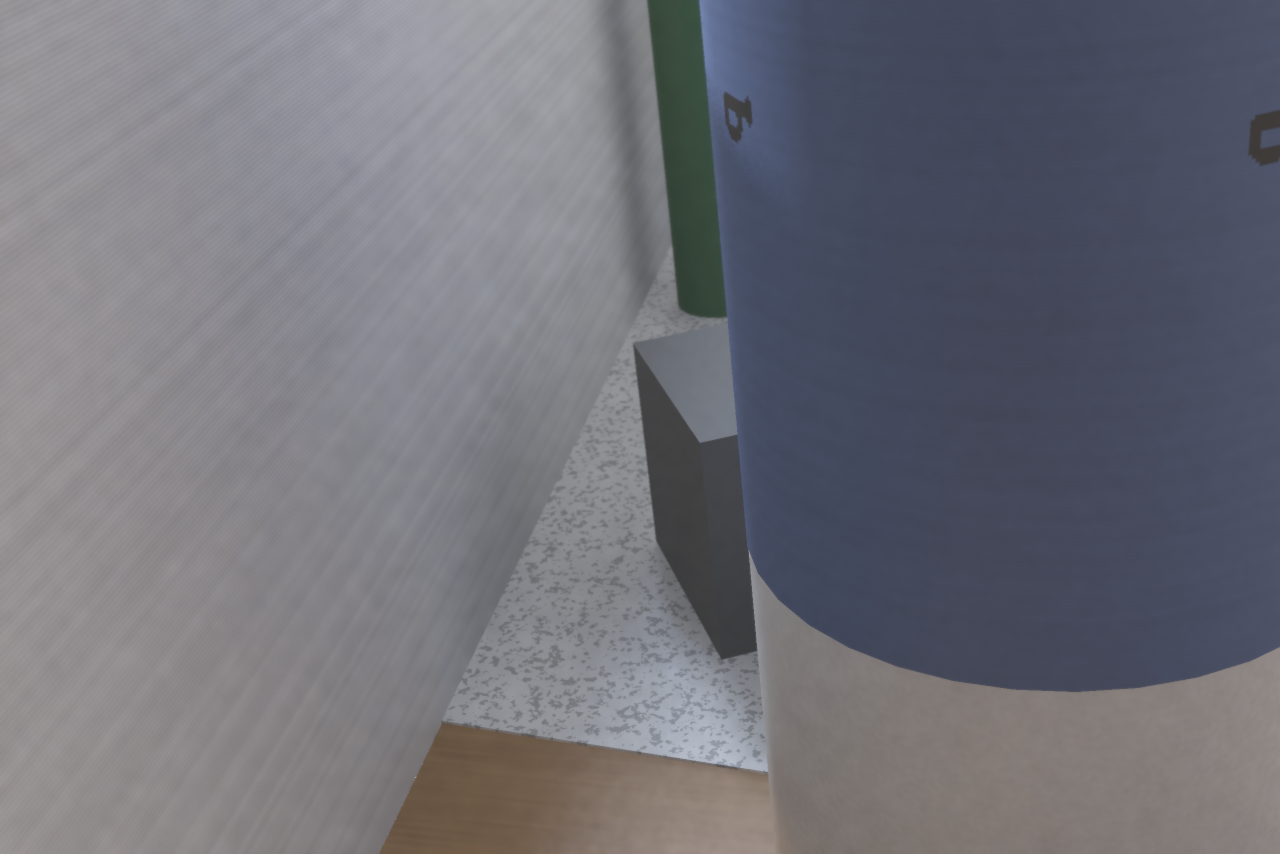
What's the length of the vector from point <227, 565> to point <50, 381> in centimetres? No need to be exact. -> ~3 centimetres.
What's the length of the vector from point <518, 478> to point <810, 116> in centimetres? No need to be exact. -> ~13 centimetres.
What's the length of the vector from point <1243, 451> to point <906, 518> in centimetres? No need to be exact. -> ~3 centimetres.
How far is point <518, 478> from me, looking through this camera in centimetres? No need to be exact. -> ~25 centimetres.
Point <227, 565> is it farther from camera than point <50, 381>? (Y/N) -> Y.
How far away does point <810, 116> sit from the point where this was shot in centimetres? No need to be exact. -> ~13 centimetres.
